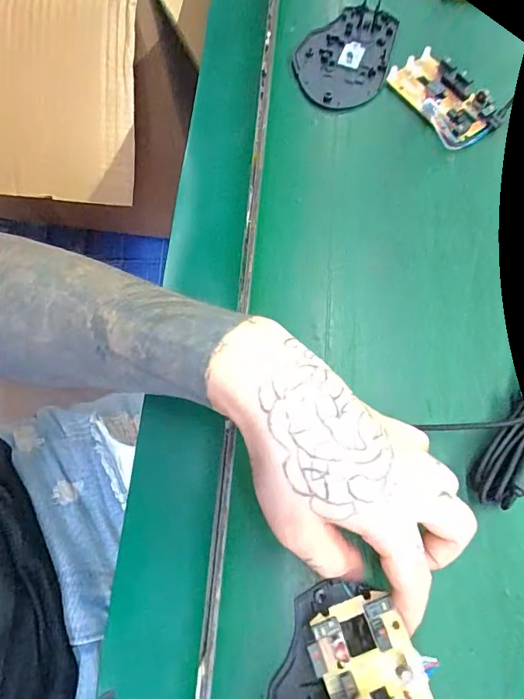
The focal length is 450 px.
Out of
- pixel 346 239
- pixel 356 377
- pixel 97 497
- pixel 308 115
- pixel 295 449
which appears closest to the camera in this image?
pixel 295 449

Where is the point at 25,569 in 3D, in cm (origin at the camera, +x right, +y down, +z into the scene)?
(-16.6, 15.5, 32.1)

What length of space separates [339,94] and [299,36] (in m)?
0.075

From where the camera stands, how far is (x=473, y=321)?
11.68 inches

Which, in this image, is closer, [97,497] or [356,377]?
[356,377]

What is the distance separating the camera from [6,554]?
0.313 meters

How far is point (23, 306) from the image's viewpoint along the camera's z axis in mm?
228

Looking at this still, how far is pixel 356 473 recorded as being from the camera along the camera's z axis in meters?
0.192

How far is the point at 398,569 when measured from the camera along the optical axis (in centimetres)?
20.5

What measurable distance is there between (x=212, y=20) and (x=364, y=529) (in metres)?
0.385

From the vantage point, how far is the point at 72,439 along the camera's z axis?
1.338ft

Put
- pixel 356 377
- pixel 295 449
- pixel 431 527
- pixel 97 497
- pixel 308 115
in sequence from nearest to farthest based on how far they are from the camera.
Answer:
pixel 295 449
pixel 431 527
pixel 356 377
pixel 308 115
pixel 97 497

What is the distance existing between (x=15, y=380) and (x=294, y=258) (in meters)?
0.193

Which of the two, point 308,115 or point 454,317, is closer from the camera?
point 454,317

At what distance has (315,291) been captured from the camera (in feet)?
1.002

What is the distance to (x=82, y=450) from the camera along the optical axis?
0.404 m

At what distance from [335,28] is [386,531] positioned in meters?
0.393

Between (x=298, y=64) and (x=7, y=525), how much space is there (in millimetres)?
418

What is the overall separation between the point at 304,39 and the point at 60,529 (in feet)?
1.459

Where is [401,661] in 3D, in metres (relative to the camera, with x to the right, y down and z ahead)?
(0.065, 0.145, 0.211)

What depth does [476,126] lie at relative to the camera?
1.126ft

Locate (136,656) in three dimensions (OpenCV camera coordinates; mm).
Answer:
(-64, 157, 232)

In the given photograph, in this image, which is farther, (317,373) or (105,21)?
(105,21)
